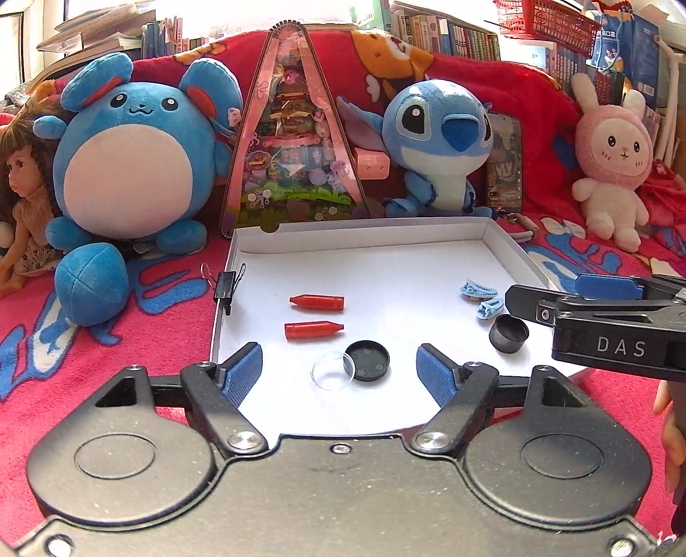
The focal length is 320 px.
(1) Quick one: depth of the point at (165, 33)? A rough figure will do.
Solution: The point at (165, 33) lies at roughly 29 centimetres from the camera.
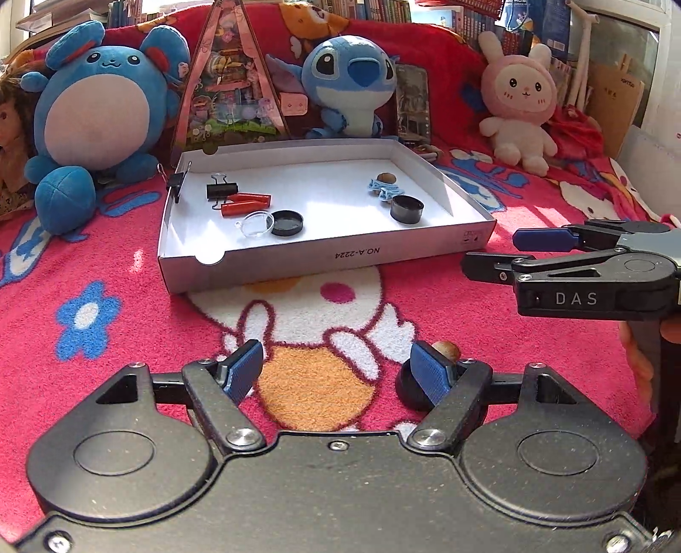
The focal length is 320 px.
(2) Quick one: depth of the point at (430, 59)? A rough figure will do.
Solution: The point at (430, 59) lies at roughly 49 centimetres from the camera.
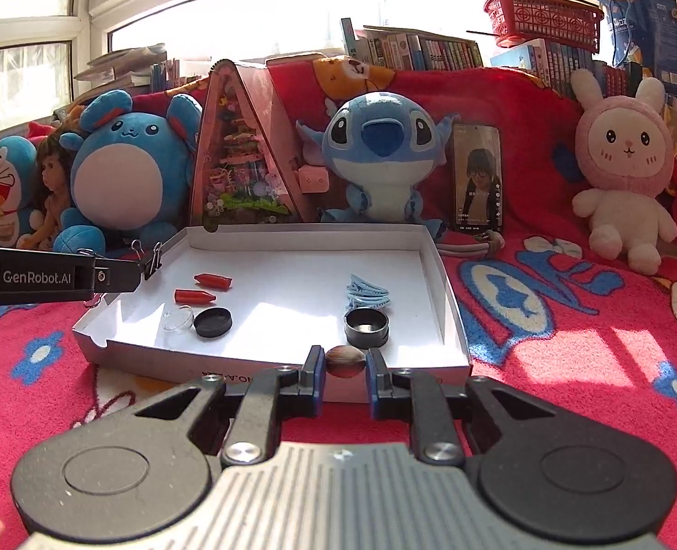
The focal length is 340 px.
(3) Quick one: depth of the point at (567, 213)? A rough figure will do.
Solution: The point at (567, 213) lies at roughly 42 centimetres from the camera.
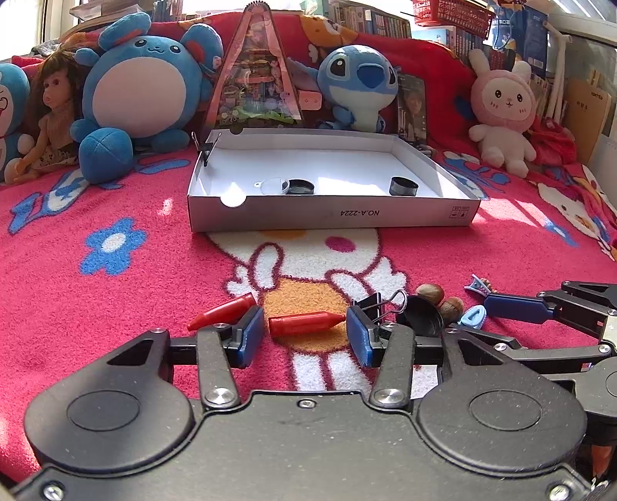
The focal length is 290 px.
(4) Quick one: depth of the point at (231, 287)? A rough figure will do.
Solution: The point at (231, 287) lies at roughly 19 centimetres from the camera.
